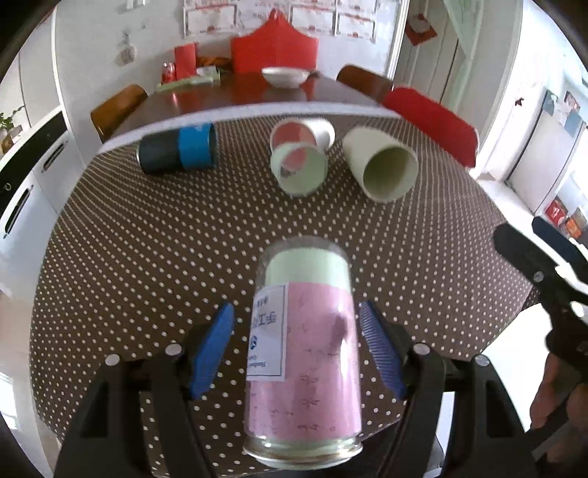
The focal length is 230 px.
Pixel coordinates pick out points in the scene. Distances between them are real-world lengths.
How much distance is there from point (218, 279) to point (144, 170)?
8.44 inches

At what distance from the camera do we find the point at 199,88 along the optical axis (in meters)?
0.661

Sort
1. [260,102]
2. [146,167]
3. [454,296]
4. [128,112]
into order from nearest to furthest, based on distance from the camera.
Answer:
[454,296]
[146,167]
[260,102]
[128,112]

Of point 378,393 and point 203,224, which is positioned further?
point 203,224

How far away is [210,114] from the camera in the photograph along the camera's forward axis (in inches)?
17.85

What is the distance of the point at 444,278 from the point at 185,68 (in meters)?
1.262

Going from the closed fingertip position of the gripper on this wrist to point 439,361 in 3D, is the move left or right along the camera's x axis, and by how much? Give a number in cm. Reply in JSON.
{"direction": "right", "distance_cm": 5.3}

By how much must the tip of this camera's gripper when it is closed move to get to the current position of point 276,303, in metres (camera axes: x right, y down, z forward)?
(-0.010, -0.002, -0.006)

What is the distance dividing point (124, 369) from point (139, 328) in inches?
5.28

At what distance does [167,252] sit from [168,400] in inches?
7.76

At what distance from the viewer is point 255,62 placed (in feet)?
2.649

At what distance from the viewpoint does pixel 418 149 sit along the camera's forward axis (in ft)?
1.375

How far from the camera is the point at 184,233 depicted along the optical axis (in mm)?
231

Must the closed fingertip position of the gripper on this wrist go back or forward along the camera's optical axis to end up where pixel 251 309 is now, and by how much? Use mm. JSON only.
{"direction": "forward", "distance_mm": 56}

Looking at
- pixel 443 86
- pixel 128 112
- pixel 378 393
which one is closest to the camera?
pixel 378 393

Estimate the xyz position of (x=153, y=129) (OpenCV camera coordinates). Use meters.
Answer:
(-0.338, -0.276, 0.407)

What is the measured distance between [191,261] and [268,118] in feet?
1.208

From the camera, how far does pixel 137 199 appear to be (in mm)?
259

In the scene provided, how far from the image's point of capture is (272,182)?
29.3cm

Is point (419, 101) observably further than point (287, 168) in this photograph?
Yes

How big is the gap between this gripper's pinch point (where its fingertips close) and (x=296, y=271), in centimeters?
2.0

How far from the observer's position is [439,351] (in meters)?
0.168

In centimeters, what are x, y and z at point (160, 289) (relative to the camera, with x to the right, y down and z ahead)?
(-13.0, 4.2, 18.7)

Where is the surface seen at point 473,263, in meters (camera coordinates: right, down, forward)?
(0.242, 0.023, 0.236)

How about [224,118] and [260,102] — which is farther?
[260,102]

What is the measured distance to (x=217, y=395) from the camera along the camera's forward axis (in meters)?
0.139

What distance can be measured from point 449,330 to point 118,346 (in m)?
0.324
